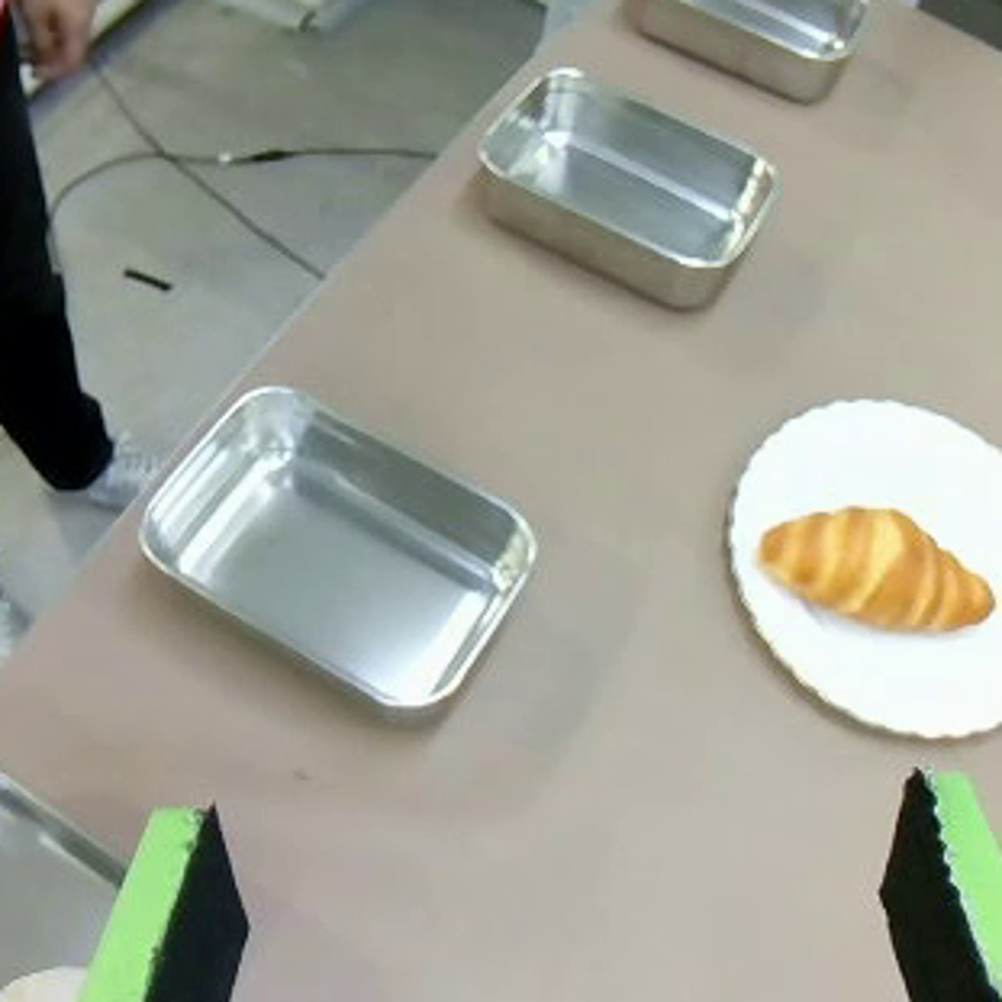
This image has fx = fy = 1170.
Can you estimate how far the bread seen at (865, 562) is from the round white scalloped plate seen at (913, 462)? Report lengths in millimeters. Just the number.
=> 112
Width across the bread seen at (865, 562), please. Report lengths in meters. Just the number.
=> 0.066
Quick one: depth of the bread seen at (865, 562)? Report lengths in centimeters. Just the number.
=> 62.5
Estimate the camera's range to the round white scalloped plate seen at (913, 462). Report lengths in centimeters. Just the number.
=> 69.9
